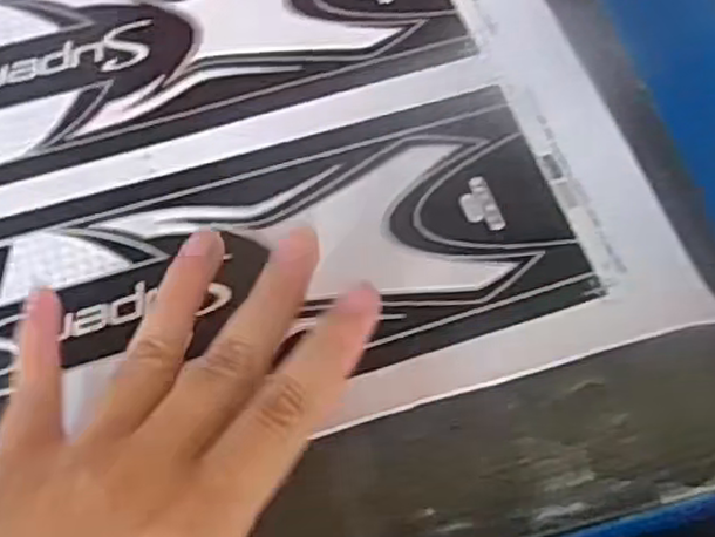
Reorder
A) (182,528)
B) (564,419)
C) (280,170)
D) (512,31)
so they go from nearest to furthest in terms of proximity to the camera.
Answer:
1. (182,528)
2. (564,419)
3. (280,170)
4. (512,31)

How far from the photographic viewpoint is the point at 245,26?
33.8 centimetres

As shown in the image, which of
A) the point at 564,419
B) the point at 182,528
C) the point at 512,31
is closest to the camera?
the point at 182,528

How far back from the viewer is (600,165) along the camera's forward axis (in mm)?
321

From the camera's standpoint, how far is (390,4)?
1.146 ft

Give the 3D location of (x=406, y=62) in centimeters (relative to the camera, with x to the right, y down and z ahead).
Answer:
(1.8, -7.8, 33.8)

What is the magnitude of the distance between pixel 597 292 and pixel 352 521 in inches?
4.48

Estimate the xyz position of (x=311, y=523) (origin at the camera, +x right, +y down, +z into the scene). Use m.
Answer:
(-0.014, 0.078, 0.257)

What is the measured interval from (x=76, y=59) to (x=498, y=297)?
182 mm

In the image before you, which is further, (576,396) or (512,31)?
(512,31)

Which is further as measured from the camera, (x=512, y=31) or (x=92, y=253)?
(x=512, y=31)

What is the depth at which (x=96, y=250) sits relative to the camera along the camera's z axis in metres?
0.288

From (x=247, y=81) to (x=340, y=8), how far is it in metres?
0.050

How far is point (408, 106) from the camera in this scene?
330 millimetres

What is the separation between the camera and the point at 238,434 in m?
0.225

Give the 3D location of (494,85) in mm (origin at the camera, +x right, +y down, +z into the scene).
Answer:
(50, -69, 334)

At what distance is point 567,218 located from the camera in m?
0.310

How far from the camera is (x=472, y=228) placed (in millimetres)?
306

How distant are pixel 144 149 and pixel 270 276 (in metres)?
0.078

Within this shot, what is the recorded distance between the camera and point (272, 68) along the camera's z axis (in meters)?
0.333

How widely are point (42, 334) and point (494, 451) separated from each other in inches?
5.74
